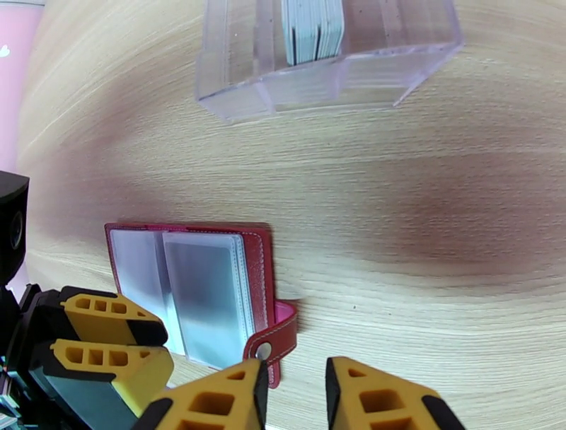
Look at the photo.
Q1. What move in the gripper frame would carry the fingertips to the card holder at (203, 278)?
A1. Left 0.057 meters, down 0.025 meters and forward 0.080 meters.

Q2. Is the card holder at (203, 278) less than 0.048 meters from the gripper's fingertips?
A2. No.

